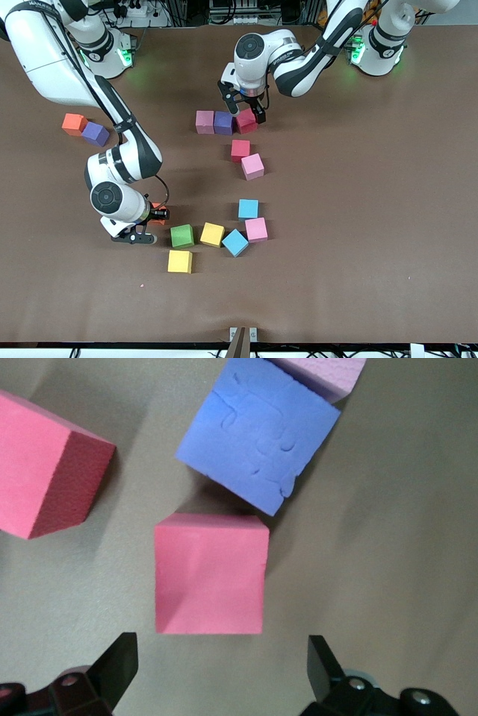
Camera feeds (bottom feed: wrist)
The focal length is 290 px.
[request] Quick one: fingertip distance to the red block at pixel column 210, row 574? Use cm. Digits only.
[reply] 4.6
